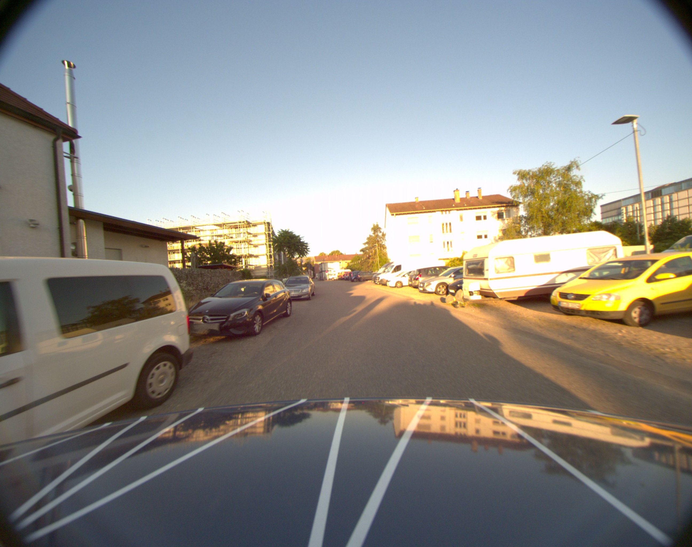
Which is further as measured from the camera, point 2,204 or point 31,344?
point 2,204

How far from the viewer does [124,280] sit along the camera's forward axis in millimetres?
2849

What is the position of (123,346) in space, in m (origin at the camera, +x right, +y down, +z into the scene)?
(-2.39, 0.75, 2.60)

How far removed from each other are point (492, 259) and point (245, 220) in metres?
43.4

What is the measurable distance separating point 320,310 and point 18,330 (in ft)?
31.3

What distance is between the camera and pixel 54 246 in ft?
23.4

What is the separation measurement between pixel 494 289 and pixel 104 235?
14.9 meters

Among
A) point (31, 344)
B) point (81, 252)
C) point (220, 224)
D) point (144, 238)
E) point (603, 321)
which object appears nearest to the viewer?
point (31, 344)

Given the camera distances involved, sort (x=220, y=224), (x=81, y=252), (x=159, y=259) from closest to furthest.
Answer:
(x=81, y=252)
(x=159, y=259)
(x=220, y=224)

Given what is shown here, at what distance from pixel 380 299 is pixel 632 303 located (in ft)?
33.8

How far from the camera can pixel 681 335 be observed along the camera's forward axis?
16.4 feet

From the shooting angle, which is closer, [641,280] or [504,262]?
[641,280]

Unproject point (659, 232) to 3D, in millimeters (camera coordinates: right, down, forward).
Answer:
(75786, -10559, 58936)

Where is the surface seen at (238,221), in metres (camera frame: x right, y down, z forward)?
(-19.70, -9.88, 44.03)

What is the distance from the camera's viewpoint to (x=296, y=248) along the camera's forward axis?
2516cm

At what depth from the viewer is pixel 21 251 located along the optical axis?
6524mm

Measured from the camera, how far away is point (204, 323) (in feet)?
18.2

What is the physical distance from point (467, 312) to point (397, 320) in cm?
278

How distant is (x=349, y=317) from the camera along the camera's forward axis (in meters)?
9.17

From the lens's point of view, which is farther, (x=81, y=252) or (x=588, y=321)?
(x=81, y=252)

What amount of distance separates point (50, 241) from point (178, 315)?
24.3ft

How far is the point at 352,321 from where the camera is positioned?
830cm

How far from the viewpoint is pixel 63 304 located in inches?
85.6
